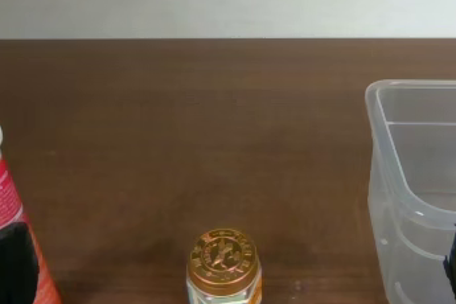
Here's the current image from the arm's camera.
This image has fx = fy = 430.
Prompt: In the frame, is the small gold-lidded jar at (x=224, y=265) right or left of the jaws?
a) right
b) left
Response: b) left

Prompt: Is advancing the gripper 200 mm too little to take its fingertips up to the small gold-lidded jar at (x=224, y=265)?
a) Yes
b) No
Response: b) No

